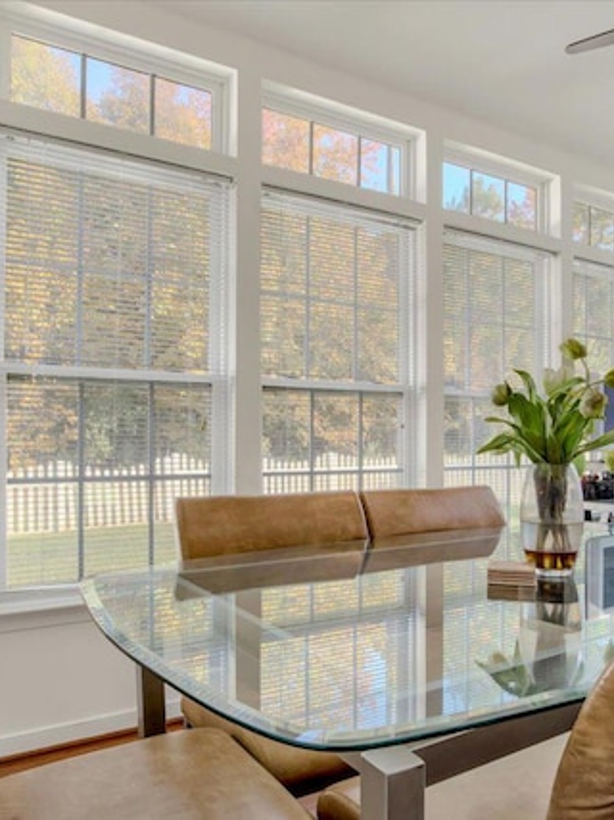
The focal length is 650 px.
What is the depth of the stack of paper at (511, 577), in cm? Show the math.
Opposite edges: (486, 579), (536, 579)
Physical span ≈ 12.4 cm
Span in the image = 536 − 486 = 50 px
Distance = focal length × physical span / span in the image = 650 × 12.4 / 50 = 161.2 cm
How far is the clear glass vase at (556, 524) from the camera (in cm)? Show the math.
Opposite edges: (551, 464), (551, 573)
Physical span ≈ 28.1 cm
Span in the image = 573 − 464 = 109 px
Distance = focal length × physical span / span in the image = 650 × 28.1 / 109 = 167.6 cm
